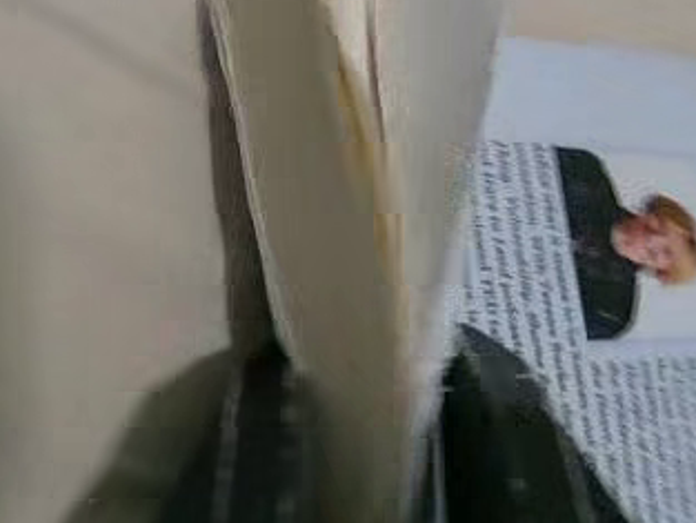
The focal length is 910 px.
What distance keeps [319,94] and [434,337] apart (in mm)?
28

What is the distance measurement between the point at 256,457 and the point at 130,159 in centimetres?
4.4

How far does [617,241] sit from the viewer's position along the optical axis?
141 millimetres

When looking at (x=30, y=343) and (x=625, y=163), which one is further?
(x=625, y=163)

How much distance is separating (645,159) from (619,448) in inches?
1.85

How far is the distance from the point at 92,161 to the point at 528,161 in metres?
0.06

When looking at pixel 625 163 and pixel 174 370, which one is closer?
pixel 174 370

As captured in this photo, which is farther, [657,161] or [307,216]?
[657,161]

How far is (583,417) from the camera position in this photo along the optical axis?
13.1 centimetres

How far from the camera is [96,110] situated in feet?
0.34

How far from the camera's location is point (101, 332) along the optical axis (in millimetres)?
98

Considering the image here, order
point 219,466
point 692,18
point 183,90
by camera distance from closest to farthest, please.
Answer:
point 219,466, point 183,90, point 692,18

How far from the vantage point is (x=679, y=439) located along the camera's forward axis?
14.0 cm

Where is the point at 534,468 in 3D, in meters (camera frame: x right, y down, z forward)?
(0.016, 0.018, 0.079)

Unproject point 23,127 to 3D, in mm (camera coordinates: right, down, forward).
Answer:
(-36, -15, 98)

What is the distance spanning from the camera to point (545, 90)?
138mm

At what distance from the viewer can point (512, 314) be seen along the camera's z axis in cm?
12.7

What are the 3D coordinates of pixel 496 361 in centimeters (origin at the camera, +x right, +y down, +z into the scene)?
(1.5, 1.0, 9.1)

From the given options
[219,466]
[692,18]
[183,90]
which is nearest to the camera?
[219,466]

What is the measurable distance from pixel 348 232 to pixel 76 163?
3.3 centimetres

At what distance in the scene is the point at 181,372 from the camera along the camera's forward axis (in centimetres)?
10.3

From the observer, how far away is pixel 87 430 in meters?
0.10

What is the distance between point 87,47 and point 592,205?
3.07 inches
